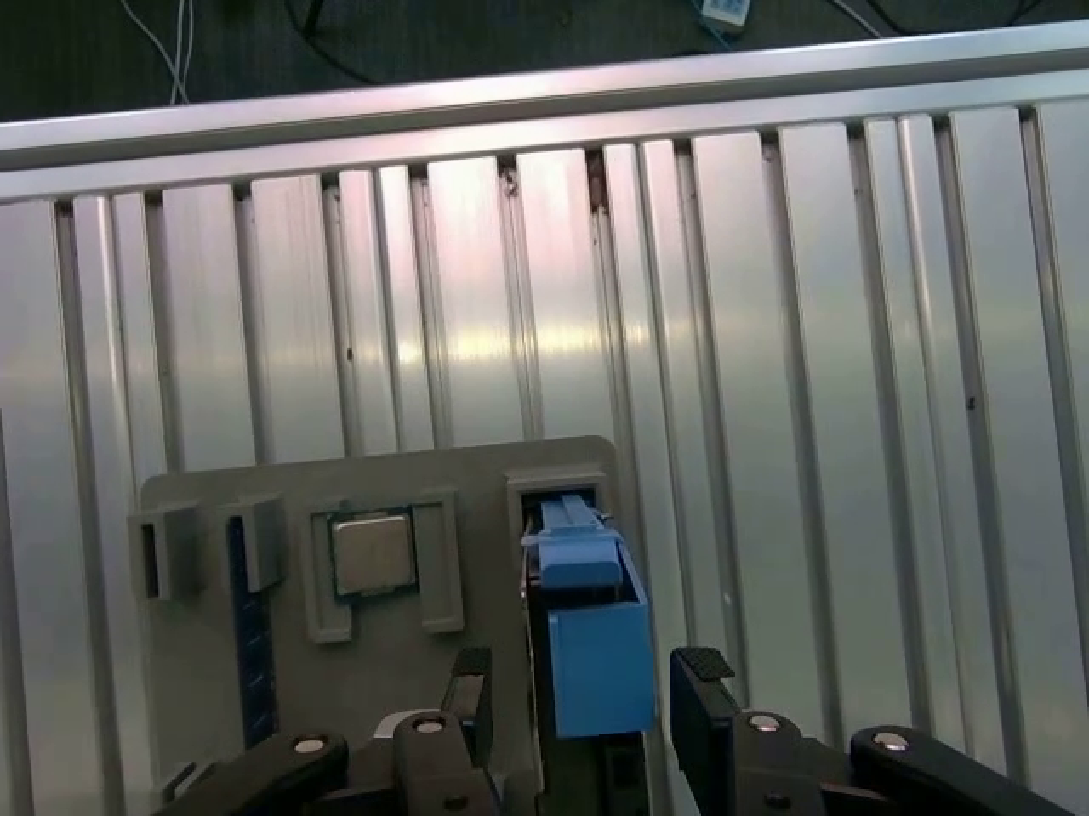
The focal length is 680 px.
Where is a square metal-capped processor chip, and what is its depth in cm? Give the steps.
Position in the image: (371, 544)
Edges: (334, 557), (412, 552)
Size in the image = √((412 − 334)² + (557 − 552)²) = 78 px
Physical size ≈ 3.2 cm
Depth = focal length × physical size / size in the image = 680 × 3.2 / 78 = 27.9 cm
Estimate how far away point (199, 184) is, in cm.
30.5
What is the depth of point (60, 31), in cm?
115.7
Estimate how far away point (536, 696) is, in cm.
14.3
